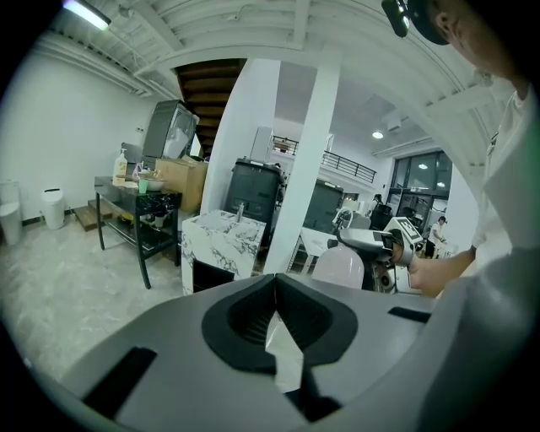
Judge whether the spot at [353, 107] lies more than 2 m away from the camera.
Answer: Yes.
